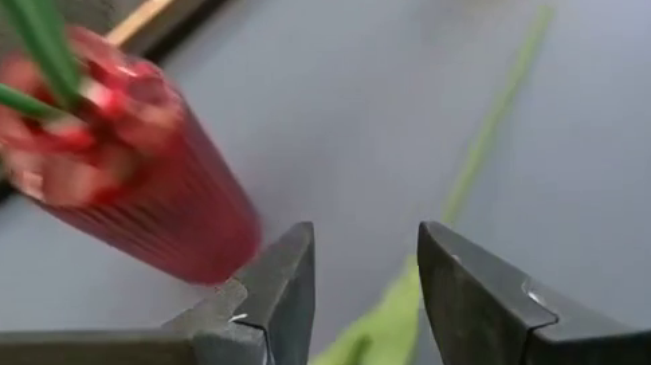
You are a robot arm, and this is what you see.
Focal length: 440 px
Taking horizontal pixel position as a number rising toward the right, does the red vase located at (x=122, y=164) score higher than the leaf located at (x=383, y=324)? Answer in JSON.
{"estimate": "no"}
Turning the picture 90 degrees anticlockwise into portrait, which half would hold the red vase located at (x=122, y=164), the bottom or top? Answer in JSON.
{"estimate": "bottom"}
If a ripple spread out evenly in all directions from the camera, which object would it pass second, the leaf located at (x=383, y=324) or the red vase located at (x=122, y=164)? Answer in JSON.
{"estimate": "the leaf"}
